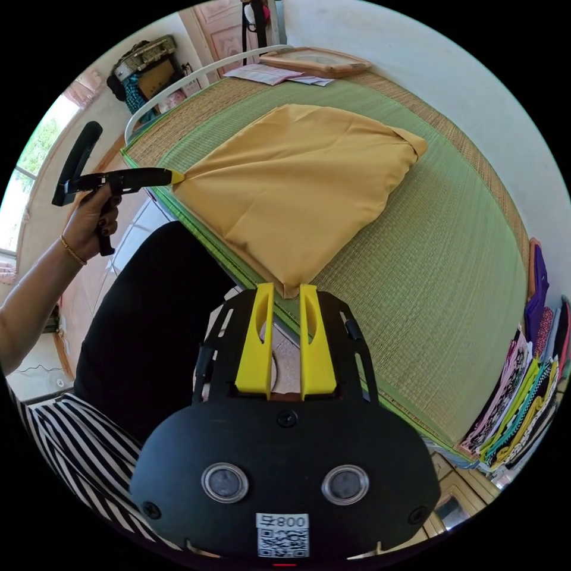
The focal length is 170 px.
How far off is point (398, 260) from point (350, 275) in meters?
0.100

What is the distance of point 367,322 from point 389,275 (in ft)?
0.294

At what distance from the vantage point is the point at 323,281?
9.84 inches

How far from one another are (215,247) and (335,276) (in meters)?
0.199

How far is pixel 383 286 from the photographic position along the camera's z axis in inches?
9.88

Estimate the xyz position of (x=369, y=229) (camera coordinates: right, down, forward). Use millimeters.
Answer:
(141, -105, 262)

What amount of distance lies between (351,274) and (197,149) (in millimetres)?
473

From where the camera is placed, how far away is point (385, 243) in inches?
10.21

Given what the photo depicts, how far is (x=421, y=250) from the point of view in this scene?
0.253m

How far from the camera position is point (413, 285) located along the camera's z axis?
24.5 cm

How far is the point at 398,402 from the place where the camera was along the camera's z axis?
0.221 meters

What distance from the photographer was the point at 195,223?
0.857ft

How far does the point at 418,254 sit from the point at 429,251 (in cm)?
3.4

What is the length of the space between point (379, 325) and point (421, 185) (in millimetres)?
328

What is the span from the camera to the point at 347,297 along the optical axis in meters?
0.247

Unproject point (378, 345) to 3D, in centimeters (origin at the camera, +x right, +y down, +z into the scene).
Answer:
(14.1, 8.7, 23.4)

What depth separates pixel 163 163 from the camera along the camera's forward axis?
11.88 inches

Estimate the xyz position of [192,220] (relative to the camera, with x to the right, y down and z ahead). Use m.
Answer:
(-0.175, -0.125, 0.262)
